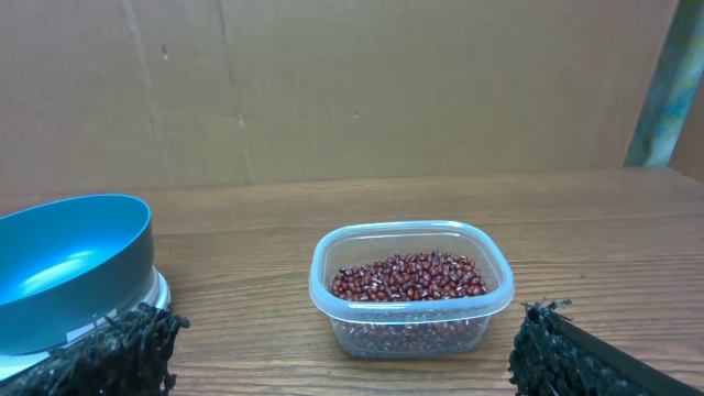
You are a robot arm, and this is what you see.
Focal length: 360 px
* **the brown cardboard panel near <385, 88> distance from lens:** 0.568 meters.
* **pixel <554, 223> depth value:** 0.468 meters.
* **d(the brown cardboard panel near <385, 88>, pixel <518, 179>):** 0.269 meters.
